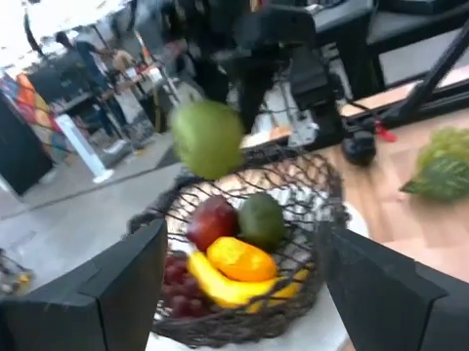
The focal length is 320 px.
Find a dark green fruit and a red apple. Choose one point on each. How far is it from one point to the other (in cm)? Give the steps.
Dark green fruit: at (263, 219), depth ≈ 41.4 cm
Red apple: at (212, 219), depth ≈ 45.8 cm
Difference across the image ≈ 6.7 cm
Depth difference = 45.8 − 41.4 = 4.4 cm
Total distance = √(difference across the image² + depth difference²) = √(6.7² + 4.4²) = 8.0 cm
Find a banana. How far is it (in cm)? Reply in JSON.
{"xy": [222, 289], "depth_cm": 36.1}
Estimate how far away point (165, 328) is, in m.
0.305
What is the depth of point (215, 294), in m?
0.360
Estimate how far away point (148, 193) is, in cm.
301.8
